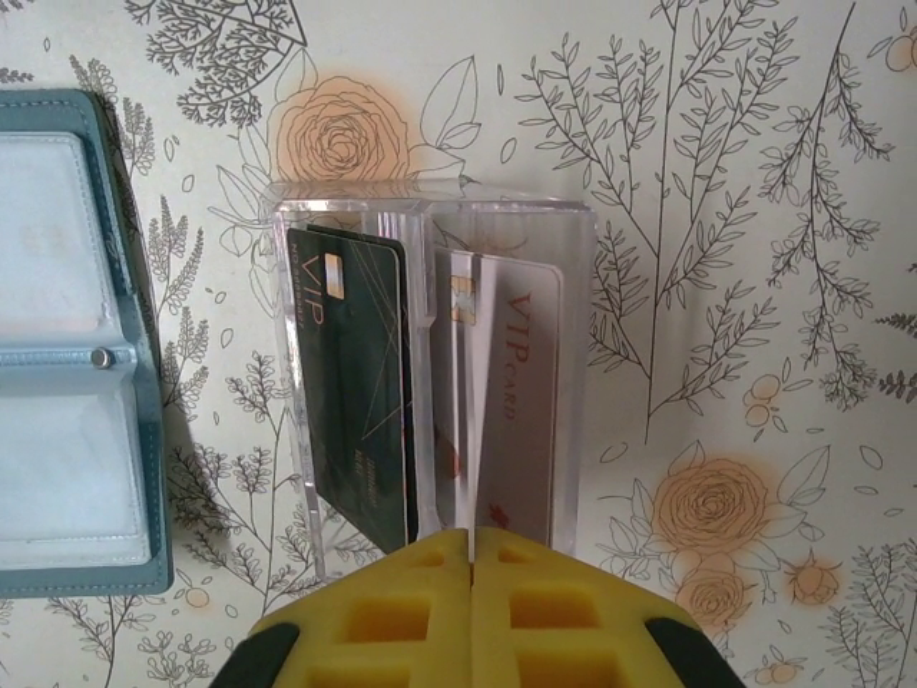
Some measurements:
the depth at the dark card at column 358, row 387, in mm?
=> 146
How much lateral travel brings the tool tip in line with the dark card at column 358, row 387, in mm?
=> 28 to the left
How far forward along the gripper's axis does the teal folding card holder at column 72, row 359 sit relative to the gripper's fingertips, in mm?
=> 84
Is the teal folding card holder at column 72, row 359 on the gripper's right or left side?
=> left
